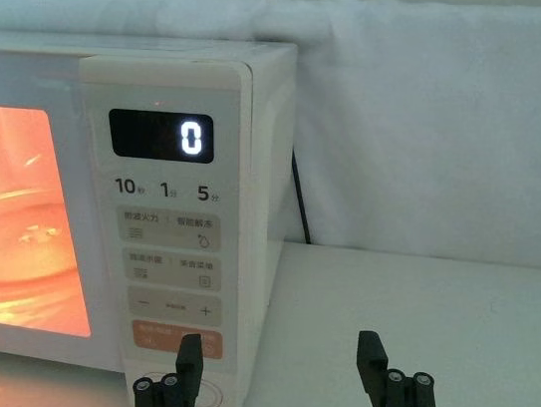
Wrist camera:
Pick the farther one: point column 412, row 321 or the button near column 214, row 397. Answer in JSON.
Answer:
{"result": "point column 412, row 321"}
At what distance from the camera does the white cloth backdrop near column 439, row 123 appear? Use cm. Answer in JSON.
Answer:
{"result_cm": 44.4}
